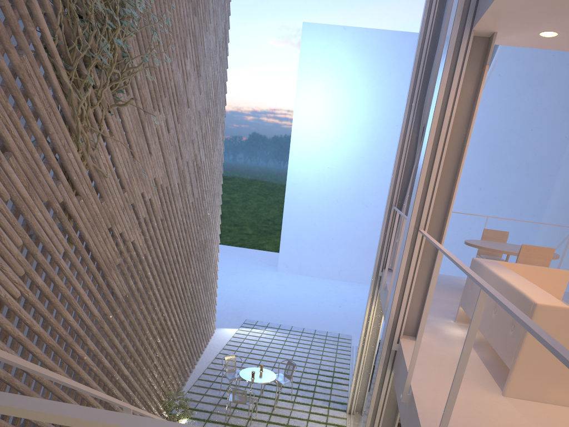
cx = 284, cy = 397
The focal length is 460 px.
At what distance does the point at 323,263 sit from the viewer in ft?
32.5

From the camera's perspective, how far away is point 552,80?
26.3 ft

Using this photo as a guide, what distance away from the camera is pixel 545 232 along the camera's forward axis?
5126mm

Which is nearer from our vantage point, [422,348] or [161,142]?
[422,348]

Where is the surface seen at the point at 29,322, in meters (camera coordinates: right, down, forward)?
(-0.94, -0.28, 1.69)

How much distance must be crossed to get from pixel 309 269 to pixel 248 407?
6587 millimetres

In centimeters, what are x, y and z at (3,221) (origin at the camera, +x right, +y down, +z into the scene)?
(-90, -57, 147)

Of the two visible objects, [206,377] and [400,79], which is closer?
[206,377]

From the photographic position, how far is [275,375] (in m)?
4.27

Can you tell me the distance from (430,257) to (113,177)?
1608 millimetres

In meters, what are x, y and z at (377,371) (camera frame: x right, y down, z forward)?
(0.45, -0.13, 2.24)

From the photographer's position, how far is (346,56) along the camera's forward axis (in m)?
8.31

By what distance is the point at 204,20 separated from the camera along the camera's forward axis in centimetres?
369

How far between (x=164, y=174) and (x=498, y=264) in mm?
2228

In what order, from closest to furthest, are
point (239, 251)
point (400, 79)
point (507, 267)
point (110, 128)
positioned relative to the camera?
point (110, 128) → point (507, 267) → point (400, 79) → point (239, 251)

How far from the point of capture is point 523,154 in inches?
336

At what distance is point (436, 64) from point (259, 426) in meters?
2.91

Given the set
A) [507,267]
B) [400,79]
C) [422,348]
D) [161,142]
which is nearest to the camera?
[422,348]

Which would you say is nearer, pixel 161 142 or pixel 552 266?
pixel 161 142

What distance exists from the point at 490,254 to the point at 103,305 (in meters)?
2.94

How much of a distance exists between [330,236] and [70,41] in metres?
8.34

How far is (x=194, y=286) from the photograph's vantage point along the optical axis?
4.59 m

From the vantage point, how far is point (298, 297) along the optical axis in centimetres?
830
